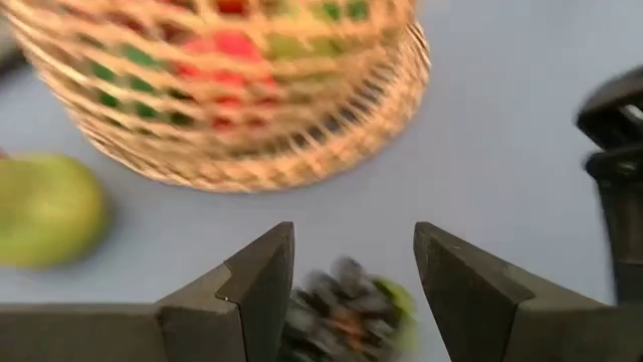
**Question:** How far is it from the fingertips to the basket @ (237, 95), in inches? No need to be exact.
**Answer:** 5 in

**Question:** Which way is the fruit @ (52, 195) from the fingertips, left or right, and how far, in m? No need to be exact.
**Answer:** 0.19 m left

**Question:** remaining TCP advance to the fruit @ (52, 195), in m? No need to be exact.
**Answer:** 0.10 m

